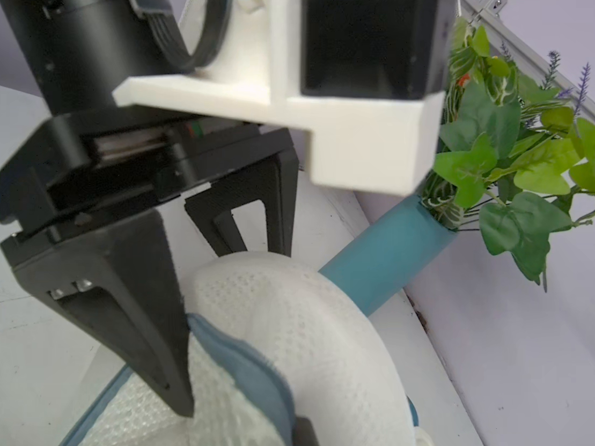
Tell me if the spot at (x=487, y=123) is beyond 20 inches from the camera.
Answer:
No
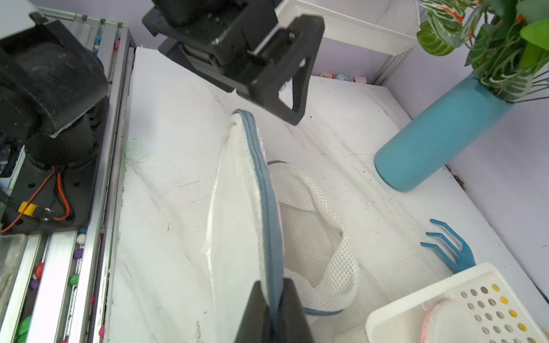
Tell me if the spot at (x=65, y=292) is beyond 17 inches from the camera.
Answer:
No
